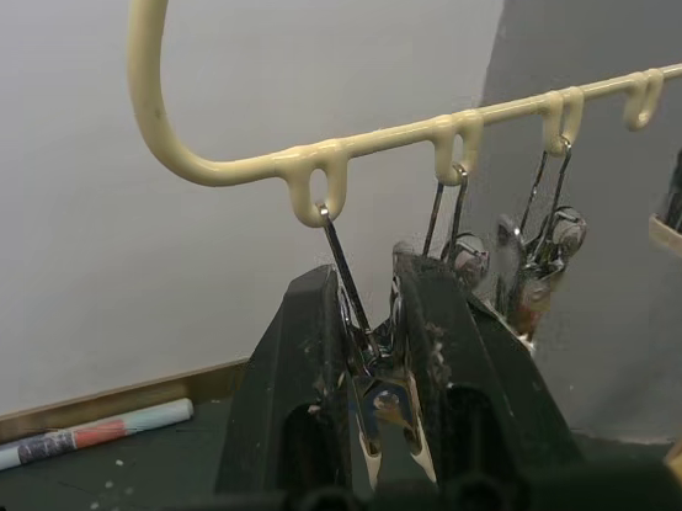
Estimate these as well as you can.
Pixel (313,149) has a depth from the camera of 8.8cm.
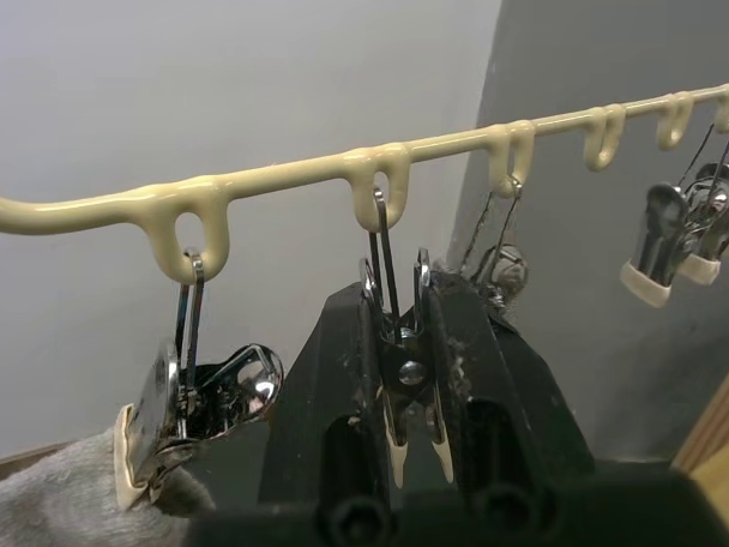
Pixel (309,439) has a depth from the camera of 6.6cm.
